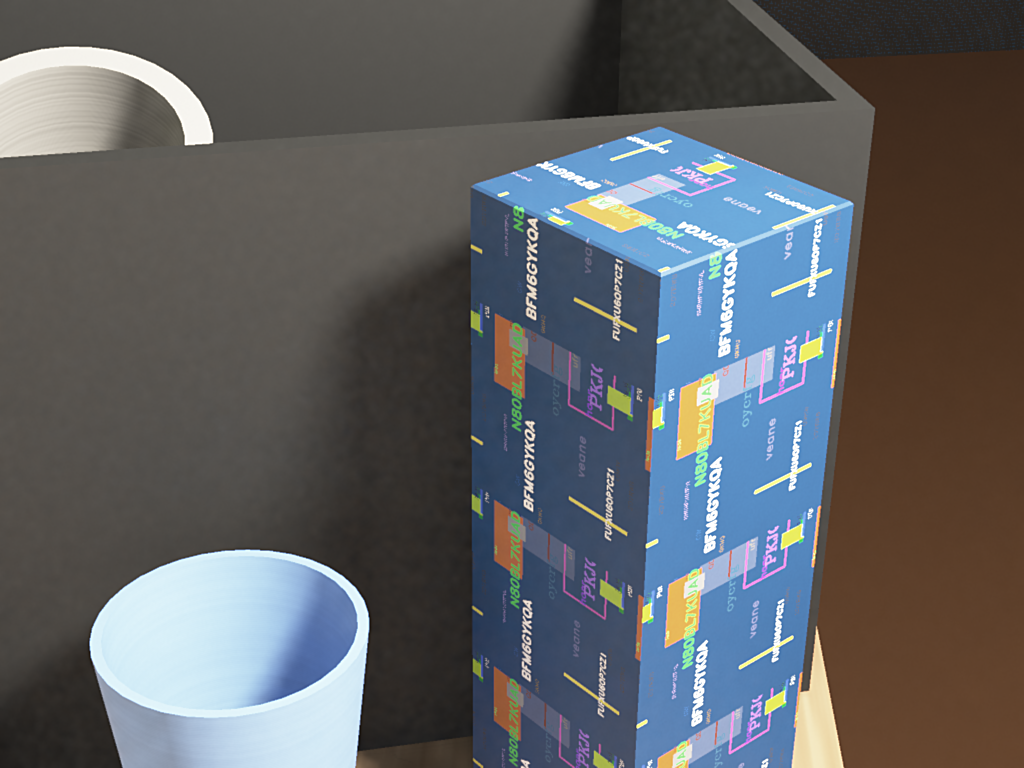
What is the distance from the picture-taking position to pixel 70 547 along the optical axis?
53.6 centimetres

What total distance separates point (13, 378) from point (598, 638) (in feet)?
0.60

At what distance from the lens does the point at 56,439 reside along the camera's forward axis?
0.52 m

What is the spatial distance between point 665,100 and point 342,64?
0.462 feet

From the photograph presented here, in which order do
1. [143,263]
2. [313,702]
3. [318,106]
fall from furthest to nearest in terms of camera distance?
[318,106] > [143,263] > [313,702]

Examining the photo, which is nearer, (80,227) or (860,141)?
(80,227)

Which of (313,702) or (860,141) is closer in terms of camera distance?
(313,702)

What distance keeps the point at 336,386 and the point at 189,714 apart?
116 mm

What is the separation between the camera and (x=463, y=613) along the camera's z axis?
0.58 m

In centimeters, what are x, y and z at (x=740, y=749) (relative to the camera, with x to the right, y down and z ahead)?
(6.8, 10.9, 52.3)

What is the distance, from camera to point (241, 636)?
1.739ft

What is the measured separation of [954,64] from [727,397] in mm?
3942

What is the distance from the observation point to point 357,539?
1.826 feet

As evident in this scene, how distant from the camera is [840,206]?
453 millimetres

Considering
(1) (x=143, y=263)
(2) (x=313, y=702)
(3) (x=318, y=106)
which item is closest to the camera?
(2) (x=313, y=702)

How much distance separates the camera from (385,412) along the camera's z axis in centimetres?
53.7

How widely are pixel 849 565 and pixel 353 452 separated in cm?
188.6

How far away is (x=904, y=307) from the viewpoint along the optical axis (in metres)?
3.03

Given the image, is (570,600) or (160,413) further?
(160,413)

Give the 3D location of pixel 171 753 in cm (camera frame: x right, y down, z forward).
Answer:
(-9.1, 9.8, 46.6)

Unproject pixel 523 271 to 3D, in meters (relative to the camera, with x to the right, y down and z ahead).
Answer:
(0.003, -0.029, 0.457)

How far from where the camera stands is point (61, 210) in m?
0.48

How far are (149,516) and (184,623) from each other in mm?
37
